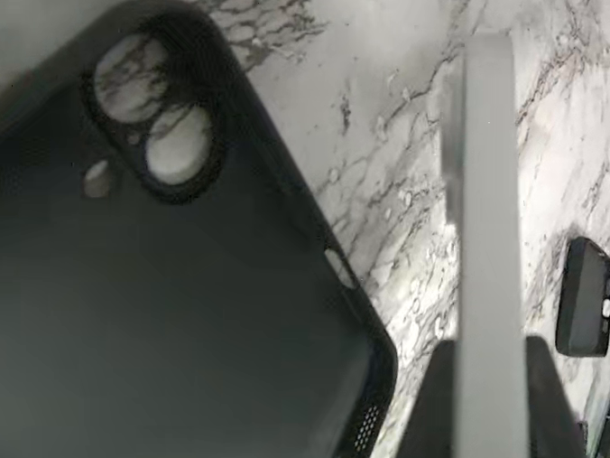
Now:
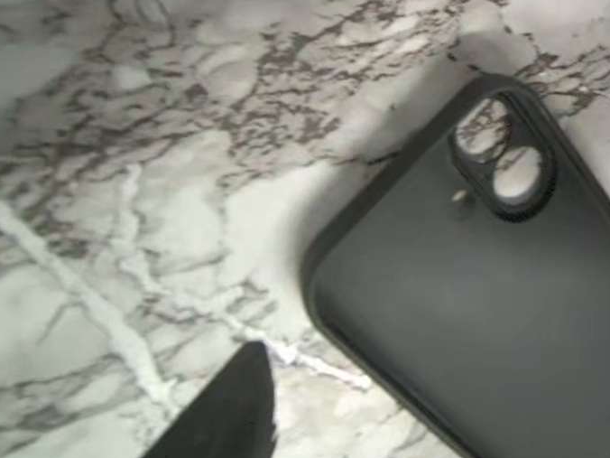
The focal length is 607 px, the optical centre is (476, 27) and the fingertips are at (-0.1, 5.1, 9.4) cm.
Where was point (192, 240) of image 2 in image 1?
out of view
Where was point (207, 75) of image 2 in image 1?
out of view
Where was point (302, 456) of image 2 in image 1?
out of view
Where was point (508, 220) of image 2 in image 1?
[165, 203]
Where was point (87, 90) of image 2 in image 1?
out of view
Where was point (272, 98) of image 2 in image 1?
out of view
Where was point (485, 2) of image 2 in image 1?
out of view
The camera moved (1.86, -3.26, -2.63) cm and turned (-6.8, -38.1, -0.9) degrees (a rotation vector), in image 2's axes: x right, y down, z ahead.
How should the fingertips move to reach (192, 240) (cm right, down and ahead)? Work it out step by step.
In image 1: out of view, so can't triangulate
Depth by eye ≈ 13.3 cm
Right of the camera ≈ -6.3 cm
Down from the camera ≈ 4.4 cm
Offset = (right, down, depth) - fingertips = (-6.3, 4.4, 13.3) - (-0.1, 5.1, 9.4) = (-6.2, -0.7, 3.9) cm
Is that point where the fingertips would close? no
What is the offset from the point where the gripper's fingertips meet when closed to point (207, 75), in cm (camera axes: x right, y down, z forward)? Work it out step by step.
In image 1: out of view, so can't triangulate
Depth by eye ≈ 13.1 cm
Right of the camera = (x - centre x) · depth / focal length = (207 - 476) · 13.1 / 607 = -5.8 cm
Down from the camera = (y - centre y) · depth / focal length = (75 - 27) · 13.1 / 607 = 1.0 cm
Offset = (right, down, depth) - fingertips = (-5.8, 1.0, 13.1) - (-0.1, 5.1, 9.4) = (-5.7, -4.1, 3.7) cm
Is that point where the fingertips would close? no
